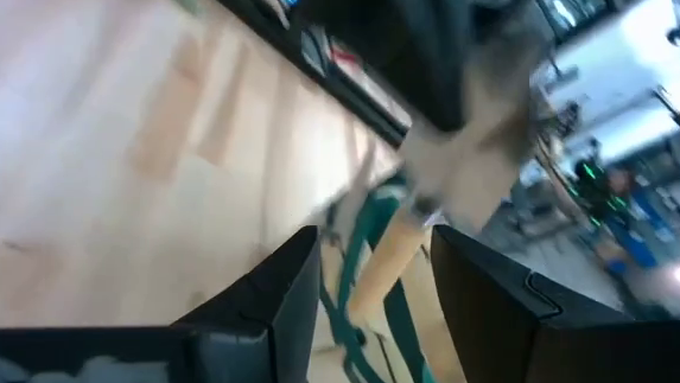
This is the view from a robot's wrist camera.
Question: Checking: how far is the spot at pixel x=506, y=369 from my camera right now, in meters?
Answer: 0.069m

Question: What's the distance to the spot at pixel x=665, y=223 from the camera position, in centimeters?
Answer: 427.2cm

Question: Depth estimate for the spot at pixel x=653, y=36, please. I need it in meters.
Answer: 4.138m

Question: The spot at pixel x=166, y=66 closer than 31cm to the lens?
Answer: nope

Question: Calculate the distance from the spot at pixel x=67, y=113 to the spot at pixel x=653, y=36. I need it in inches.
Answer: 220.0in

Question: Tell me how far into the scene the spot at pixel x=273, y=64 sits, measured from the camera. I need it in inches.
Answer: 22.0in

